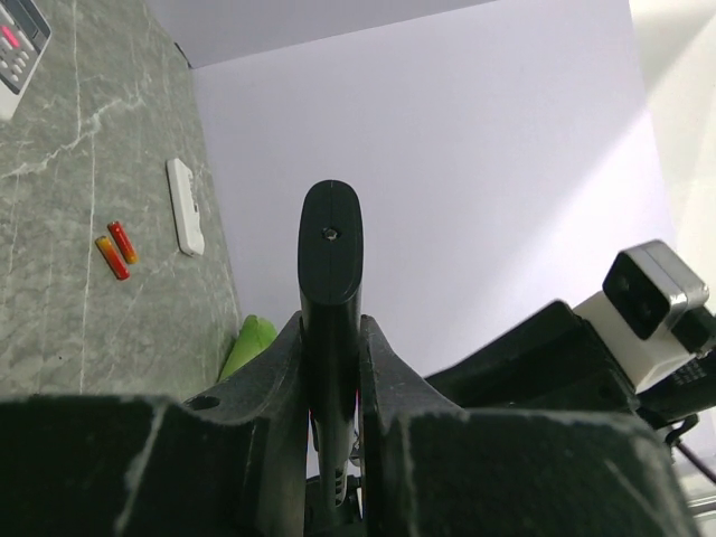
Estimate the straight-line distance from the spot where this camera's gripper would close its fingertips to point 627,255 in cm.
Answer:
17.6

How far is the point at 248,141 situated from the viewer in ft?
2.77

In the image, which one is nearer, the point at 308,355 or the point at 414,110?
the point at 308,355

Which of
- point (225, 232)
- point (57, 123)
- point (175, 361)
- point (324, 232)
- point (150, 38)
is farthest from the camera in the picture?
point (225, 232)

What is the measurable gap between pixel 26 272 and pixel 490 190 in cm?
74.5

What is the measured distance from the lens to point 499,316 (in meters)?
0.83

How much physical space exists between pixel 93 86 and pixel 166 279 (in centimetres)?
21.2

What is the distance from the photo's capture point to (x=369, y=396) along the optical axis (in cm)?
8.1

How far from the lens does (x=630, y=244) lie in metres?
0.84

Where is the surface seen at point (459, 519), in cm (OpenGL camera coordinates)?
(0.7, -1.7, -2.9)

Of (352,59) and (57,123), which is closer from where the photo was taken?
(57,123)

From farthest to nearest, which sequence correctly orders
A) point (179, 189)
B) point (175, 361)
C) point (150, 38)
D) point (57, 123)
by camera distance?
point (150, 38) > point (179, 189) > point (175, 361) > point (57, 123)

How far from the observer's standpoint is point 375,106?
0.85 metres

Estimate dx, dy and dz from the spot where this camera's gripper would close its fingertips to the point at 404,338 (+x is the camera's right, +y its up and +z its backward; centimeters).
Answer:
(9.6, -10.8, -67.3)

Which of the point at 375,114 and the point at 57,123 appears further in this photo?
the point at 375,114

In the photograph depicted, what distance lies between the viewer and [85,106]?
41.5 centimetres

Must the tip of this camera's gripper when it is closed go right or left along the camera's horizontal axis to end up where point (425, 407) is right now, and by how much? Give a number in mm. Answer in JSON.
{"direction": "right", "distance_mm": 18}

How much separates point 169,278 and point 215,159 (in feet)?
1.31

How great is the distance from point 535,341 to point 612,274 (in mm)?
57

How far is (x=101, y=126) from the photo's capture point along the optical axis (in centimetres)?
43.7

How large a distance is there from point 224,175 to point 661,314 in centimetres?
77.2

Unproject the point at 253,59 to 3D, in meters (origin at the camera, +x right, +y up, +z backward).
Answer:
(-0.203, 0.417, -0.857)

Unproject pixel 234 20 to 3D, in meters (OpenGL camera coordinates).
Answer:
(-0.215, 0.441, -0.764)

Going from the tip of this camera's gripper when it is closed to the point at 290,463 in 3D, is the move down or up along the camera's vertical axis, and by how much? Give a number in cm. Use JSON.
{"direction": "down", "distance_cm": 1.9}

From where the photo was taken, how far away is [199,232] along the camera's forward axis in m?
0.60

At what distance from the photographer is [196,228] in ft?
1.95
